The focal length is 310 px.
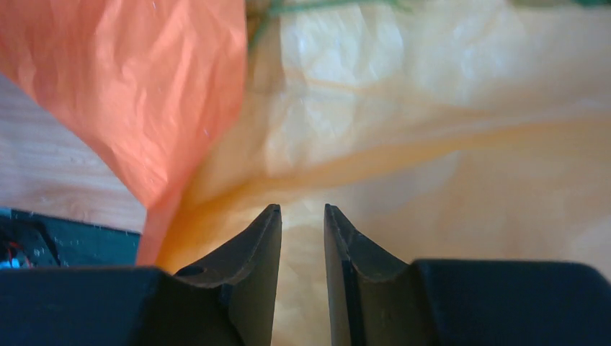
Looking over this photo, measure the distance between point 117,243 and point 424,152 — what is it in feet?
1.087

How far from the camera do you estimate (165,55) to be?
201 millimetres

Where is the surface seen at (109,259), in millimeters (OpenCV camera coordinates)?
(-226, 104, 359)

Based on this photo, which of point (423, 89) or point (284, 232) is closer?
point (423, 89)

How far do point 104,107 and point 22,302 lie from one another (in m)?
0.235

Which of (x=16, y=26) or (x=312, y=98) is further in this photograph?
(x=16, y=26)

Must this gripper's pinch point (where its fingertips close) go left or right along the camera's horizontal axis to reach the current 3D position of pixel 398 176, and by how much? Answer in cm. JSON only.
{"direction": "right", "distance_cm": 7.0}

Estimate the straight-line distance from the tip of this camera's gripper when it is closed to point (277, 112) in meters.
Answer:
0.082

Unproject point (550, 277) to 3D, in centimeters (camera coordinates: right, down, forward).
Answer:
(2.7, 1.1, 3.3)

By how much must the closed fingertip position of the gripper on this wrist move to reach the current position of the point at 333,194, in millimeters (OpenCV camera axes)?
(29, -1, 77)

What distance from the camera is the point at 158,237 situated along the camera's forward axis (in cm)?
24.5

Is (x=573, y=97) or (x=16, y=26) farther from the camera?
(x=16, y=26)

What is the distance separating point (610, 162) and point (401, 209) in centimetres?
11.3

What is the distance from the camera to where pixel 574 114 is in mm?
158

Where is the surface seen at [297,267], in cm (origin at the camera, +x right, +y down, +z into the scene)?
(-0.5, 8.4, 27.1)

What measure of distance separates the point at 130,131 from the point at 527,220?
10.96 inches

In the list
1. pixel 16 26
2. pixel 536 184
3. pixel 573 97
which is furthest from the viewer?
pixel 16 26

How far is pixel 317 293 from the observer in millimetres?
276

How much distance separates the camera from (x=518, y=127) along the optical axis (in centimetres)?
16.9

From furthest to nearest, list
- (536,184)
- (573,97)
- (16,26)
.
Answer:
(16,26)
(536,184)
(573,97)

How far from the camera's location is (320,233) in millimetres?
248

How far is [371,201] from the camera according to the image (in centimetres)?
21.9

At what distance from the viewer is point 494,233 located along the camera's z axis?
20.2 centimetres

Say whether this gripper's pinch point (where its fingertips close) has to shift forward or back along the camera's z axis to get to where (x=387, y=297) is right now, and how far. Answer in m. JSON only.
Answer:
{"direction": "back", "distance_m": 0.104}

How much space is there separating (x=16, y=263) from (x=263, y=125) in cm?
42.5

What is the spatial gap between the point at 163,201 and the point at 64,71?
0.397ft

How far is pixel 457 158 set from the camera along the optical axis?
0.613 ft
